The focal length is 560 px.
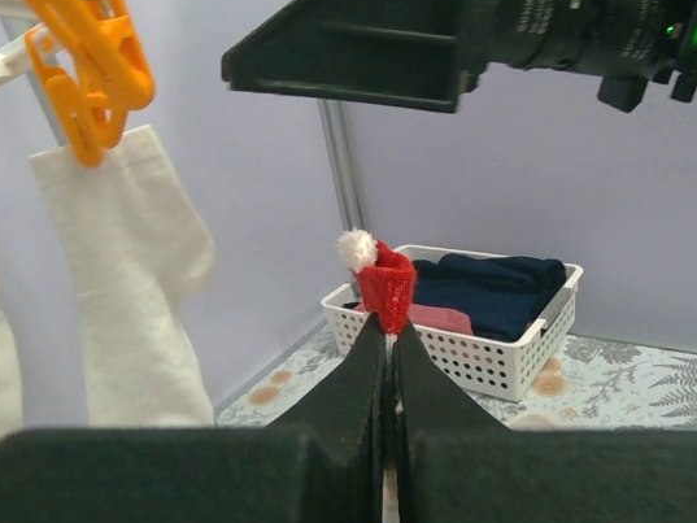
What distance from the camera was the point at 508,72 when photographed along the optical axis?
0.71m

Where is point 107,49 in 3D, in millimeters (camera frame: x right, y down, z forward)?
(-74, -65, 178)

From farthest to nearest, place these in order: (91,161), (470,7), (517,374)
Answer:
(517,374) > (91,161) > (470,7)

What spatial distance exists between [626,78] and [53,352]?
1.862ft

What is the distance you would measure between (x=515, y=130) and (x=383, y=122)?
0.690 ft

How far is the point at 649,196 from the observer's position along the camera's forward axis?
668 millimetres

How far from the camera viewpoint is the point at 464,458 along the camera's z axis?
0.111 feet

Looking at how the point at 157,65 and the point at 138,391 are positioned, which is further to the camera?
the point at 157,65

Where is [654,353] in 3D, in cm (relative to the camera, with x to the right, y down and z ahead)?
(37.3, 11.3, 64.5)

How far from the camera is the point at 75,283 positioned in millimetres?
375

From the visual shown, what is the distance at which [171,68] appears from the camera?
2.184 ft

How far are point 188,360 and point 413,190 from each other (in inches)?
20.85

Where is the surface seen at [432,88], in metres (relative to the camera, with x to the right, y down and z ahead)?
(0.031, -0.062, 0.198)

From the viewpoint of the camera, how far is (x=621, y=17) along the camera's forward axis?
222mm

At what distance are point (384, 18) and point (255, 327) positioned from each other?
25.56 inches

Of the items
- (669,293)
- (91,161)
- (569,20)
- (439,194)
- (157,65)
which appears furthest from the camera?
(439,194)

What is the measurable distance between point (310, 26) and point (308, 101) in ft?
2.26

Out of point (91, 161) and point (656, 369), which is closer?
point (91, 161)

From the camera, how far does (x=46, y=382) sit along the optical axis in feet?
1.90

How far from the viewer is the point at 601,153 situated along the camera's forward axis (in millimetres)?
683

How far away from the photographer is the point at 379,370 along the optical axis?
0.11 metres

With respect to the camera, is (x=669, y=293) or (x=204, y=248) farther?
(x=669, y=293)

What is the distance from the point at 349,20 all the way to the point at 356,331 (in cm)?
58.5
